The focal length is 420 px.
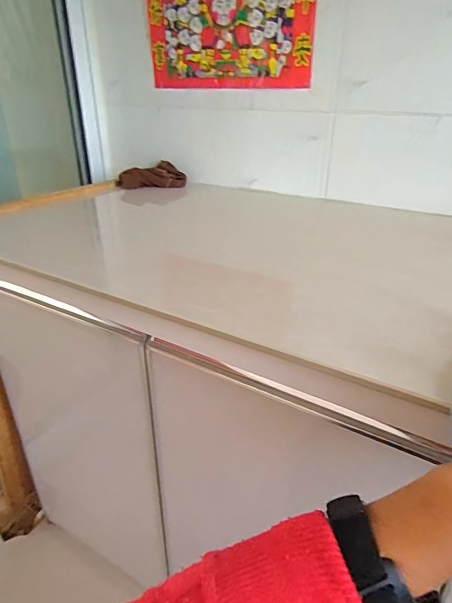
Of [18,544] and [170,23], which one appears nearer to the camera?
[170,23]

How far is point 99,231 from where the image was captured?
3.762 feet

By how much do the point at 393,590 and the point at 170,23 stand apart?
3.384 ft

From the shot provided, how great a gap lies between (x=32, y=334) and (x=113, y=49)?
2.464 feet

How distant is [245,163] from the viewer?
0.911 m

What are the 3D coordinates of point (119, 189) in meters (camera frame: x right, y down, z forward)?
(-0.257, -0.270, 0.998)

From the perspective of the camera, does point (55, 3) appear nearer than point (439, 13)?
No

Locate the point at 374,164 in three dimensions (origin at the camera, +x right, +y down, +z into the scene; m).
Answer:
(0.281, -0.259, 0.786)

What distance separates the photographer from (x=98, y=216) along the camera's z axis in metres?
1.154

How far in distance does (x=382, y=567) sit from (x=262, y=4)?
0.893m

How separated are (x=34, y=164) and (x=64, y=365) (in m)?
0.577

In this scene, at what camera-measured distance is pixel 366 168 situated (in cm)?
79.4

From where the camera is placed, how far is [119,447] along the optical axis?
3.914ft

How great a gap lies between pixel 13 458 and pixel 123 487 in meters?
0.308

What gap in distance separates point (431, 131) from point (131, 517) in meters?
1.164

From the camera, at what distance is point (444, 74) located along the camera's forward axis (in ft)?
2.219

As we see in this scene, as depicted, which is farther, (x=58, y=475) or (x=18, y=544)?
(x=58, y=475)

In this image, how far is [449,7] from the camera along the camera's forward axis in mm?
637

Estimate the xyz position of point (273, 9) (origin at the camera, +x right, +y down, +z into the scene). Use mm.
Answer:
(89, -542, 771)

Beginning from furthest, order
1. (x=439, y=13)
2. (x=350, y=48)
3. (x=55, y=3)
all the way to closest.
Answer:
1. (x=55, y=3)
2. (x=350, y=48)
3. (x=439, y=13)

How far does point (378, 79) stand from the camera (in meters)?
0.727

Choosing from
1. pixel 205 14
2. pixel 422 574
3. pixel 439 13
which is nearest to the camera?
pixel 422 574

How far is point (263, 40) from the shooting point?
0.802 metres
